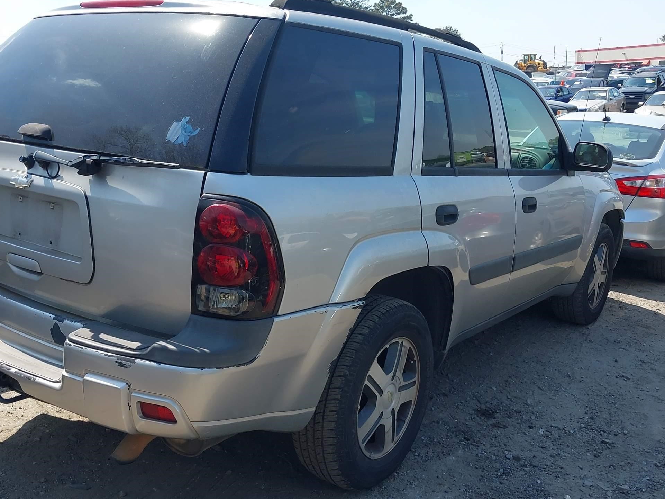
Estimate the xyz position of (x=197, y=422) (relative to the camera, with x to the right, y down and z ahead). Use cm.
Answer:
(-46, 60, 240)

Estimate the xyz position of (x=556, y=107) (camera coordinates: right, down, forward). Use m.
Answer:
(6.30, -4.01, 19.88)

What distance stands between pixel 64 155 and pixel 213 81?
656 mm

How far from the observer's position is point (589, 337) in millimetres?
5481

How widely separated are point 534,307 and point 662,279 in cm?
208

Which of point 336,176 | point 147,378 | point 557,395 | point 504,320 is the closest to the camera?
point 147,378

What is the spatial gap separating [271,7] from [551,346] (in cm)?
352

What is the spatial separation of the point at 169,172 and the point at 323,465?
4.53ft

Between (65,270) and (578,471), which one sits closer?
(65,270)

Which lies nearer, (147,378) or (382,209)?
(147,378)

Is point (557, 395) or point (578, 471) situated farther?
point (557, 395)

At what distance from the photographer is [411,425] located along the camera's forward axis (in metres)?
3.39

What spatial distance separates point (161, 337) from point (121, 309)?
21 centimetres

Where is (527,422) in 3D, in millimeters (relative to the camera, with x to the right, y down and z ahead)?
(1111, 987, 3990)

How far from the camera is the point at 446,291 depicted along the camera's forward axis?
355 cm

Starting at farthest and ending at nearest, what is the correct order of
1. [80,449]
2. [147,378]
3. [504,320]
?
1. [504,320]
2. [80,449]
3. [147,378]

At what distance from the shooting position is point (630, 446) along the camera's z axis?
3772mm

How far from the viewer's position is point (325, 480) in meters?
3.01

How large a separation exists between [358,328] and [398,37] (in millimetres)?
1420

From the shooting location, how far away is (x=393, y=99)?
3205mm

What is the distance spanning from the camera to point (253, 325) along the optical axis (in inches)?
95.0

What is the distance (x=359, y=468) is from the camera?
3026 mm

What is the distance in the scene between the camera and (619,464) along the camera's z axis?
3.58 meters
